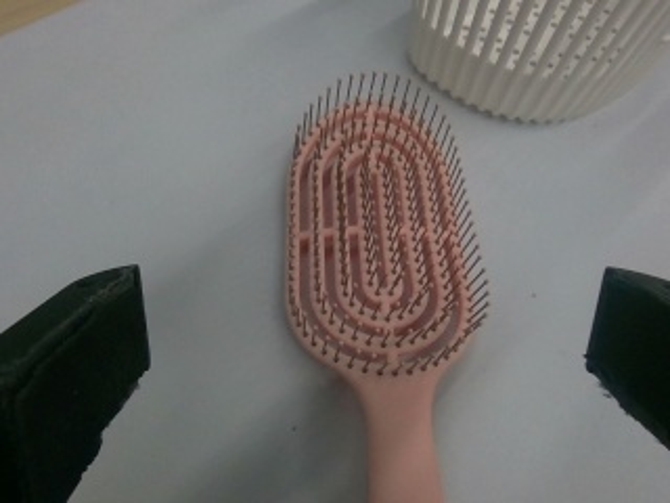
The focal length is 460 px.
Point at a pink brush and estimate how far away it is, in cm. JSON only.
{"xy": [382, 260], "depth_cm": 17.5}
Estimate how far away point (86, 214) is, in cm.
19.3
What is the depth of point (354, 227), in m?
0.182
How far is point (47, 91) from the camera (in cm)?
22.3
